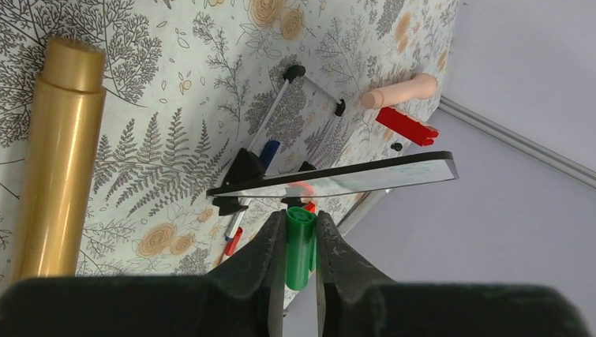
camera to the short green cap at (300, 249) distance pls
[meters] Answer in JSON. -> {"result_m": 0.131}
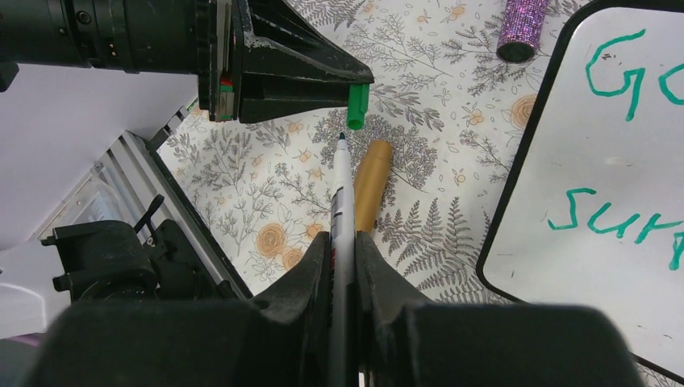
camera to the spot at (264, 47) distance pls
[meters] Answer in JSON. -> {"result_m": 0.179}
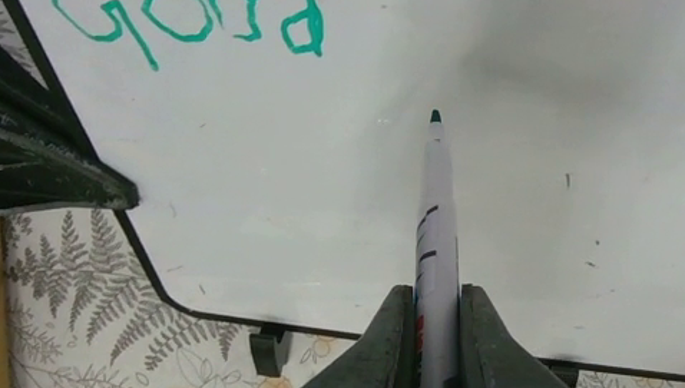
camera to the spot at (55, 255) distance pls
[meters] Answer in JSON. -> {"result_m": 0.384}
